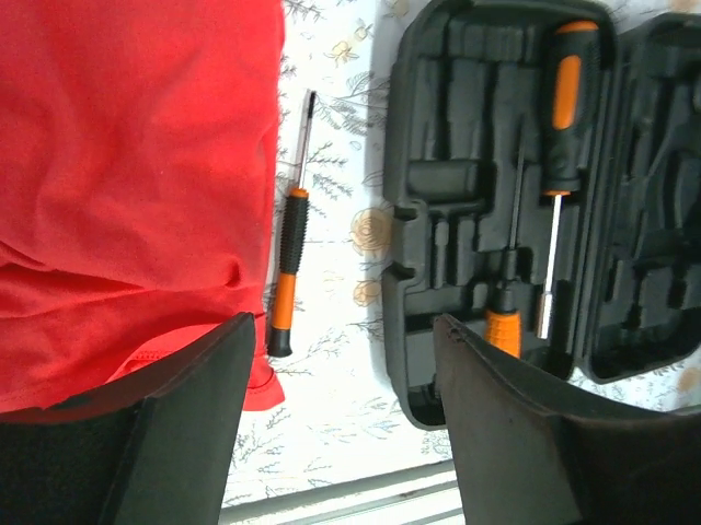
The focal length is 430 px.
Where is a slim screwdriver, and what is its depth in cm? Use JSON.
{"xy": [290, 268], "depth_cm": 23.1}
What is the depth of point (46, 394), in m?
0.196
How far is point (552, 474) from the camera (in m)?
0.063
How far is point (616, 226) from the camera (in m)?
0.318
